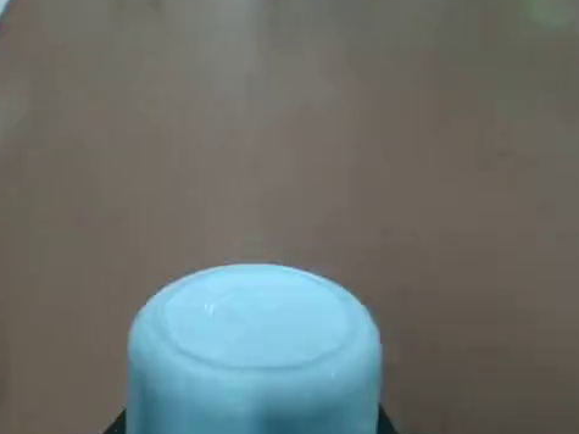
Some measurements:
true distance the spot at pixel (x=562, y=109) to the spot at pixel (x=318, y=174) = 0.308 metres
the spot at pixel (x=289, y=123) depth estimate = 0.577 metres
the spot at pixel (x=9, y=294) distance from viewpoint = 0.444 metres
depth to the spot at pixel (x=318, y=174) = 0.524 metres
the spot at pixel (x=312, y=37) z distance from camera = 0.690 metres
